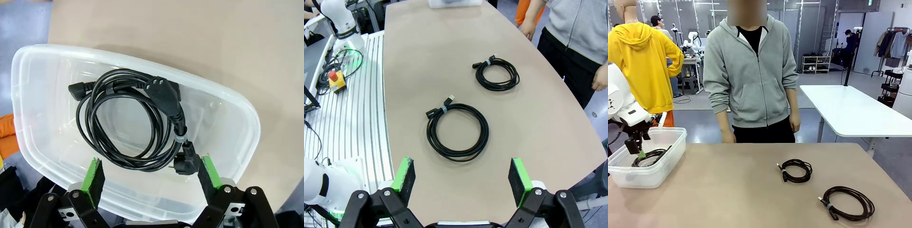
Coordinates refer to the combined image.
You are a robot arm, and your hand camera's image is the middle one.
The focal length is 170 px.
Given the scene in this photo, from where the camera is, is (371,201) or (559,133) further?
(559,133)

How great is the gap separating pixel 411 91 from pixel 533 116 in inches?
14.07

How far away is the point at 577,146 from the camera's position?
40.4cm

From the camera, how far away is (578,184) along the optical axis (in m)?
0.998

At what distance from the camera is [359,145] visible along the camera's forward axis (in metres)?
0.553

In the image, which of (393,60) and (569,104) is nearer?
(569,104)

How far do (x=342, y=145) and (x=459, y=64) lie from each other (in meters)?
0.527

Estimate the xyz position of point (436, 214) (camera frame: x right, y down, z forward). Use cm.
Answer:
(-4.4, 20.6, 32.5)

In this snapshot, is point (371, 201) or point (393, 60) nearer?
point (371, 201)

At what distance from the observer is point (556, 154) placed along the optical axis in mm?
394

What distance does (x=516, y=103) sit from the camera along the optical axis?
0.474 meters

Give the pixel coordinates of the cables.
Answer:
(484,133)

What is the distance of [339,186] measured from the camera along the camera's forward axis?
368 millimetres

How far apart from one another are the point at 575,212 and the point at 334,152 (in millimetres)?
708

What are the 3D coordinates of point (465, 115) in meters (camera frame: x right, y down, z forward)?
(0.022, -0.007, 0.452)

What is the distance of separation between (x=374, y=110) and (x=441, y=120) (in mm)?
347

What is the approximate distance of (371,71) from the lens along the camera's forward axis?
745mm

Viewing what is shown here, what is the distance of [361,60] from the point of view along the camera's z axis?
78.8 cm
